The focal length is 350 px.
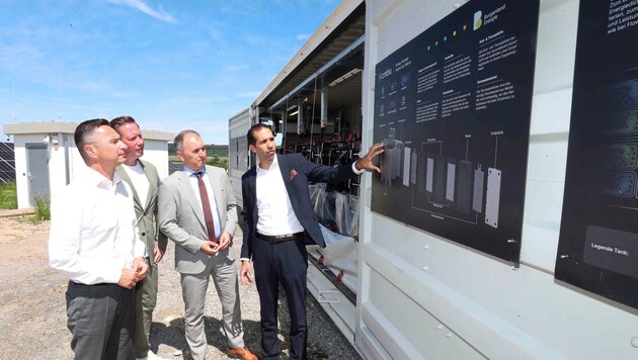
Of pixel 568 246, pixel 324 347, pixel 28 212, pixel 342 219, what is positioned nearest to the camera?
pixel 568 246

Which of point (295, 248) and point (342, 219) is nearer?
point (295, 248)

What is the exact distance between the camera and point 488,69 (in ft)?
4.09

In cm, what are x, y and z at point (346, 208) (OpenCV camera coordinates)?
(33, 34, 414)

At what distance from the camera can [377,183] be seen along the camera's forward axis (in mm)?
2230

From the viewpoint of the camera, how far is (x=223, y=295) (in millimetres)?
2928

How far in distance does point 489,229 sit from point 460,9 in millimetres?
885

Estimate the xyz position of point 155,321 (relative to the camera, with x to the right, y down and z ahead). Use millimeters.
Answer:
(-1735, 1499, 3717)

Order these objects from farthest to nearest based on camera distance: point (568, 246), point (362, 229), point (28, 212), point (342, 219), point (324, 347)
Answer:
point (28, 212), point (342, 219), point (324, 347), point (362, 229), point (568, 246)

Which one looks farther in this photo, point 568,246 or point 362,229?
point 362,229

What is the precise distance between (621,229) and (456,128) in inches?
27.6

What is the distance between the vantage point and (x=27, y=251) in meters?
6.71

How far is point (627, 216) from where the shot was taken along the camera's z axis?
81 cm

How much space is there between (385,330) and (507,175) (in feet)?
4.38

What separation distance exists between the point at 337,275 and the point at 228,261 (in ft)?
4.50

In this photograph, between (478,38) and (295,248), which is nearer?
(478,38)

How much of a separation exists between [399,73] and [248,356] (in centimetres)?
252

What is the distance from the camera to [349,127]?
24.1 ft

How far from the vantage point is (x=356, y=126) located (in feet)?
23.2

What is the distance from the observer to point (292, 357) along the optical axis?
2645mm

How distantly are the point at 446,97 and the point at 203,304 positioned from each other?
2.37 meters

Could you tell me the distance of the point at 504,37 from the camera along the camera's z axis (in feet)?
3.86

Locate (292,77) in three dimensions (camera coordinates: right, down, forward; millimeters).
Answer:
(-362, -1388, 4730)
